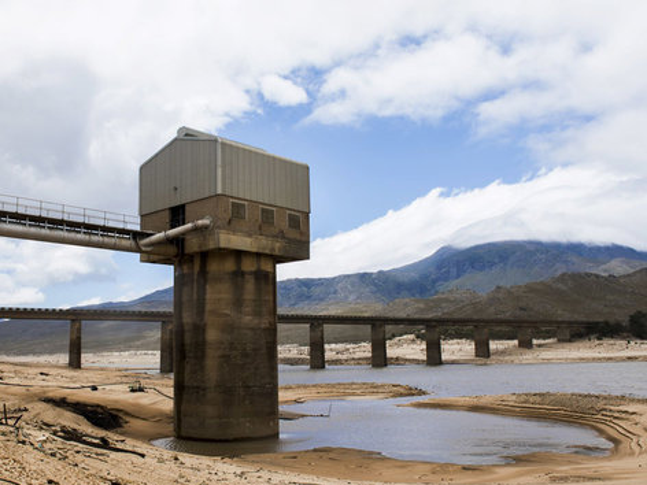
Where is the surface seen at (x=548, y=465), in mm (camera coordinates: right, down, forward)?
(8396, 8309, 23089)

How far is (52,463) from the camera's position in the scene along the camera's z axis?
41.2 feet

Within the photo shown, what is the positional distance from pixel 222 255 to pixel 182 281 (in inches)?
102

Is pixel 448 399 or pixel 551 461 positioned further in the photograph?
pixel 448 399

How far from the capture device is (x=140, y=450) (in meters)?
20.2

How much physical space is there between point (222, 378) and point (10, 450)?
15885mm

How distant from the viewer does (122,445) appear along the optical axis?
2087 cm

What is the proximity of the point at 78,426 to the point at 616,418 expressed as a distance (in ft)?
94.7

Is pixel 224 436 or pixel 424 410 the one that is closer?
pixel 224 436

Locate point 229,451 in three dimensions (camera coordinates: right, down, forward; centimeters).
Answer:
(-405, 901, 2627)

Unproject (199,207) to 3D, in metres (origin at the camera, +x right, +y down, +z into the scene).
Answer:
(-6.09, -1.71, 29.99)

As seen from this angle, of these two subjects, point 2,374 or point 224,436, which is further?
point 2,374

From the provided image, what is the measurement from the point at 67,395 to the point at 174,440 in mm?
10035

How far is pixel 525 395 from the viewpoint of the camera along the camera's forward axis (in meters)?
48.3

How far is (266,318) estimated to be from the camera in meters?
30.1

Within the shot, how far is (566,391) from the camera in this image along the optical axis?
56266mm

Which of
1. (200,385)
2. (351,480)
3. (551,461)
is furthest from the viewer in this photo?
(200,385)

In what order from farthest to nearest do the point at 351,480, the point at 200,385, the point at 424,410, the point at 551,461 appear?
the point at 424,410
the point at 200,385
the point at 551,461
the point at 351,480

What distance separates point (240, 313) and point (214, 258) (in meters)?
2.93

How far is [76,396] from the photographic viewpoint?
3553 centimetres

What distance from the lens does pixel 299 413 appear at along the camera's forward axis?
42.6m

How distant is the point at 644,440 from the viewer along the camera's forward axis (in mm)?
27977

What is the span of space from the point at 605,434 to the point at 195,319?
71.0 ft
